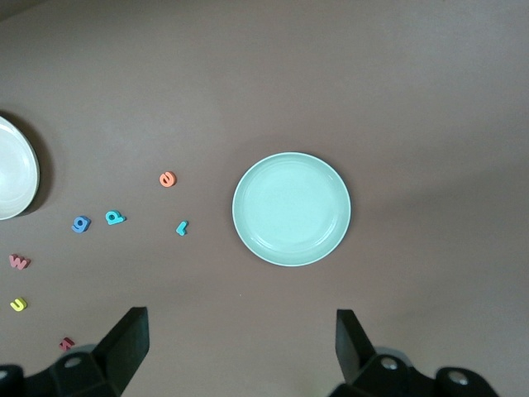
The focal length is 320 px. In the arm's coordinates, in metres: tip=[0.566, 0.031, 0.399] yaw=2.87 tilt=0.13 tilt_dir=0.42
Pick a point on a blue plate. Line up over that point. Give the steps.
Blue plate: pixel (291, 198)
Going straight down, the gripper lands at: (280, 188)
Offset right in the picture ≈ 0.018 m
Offset up in the picture ≈ -0.018 m
Picture right, in the arm's axes = (cos(yaw), sin(yaw)) = (cos(2.87), sin(2.87)) = (-0.963, 0.268)
Picture up, in the arm's axes = (-sin(yaw), cos(yaw)) = (-0.268, -0.963)
Move = offset right · picture right + offset up · picture up = 0.018 · (-0.963, 0.268) + (-0.018) · (-0.268, -0.963) = (-0.013, 0.022) m
New position = tip + move = (0.566, 0.031) + (-0.013, 0.022) = (0.553, 0.053) m
Distance to move = √((-0.013)² + 0.022²) = 0.026 m
Lined up before the move (within 0.02 m)? 0.026 ≥ 0.02, so no
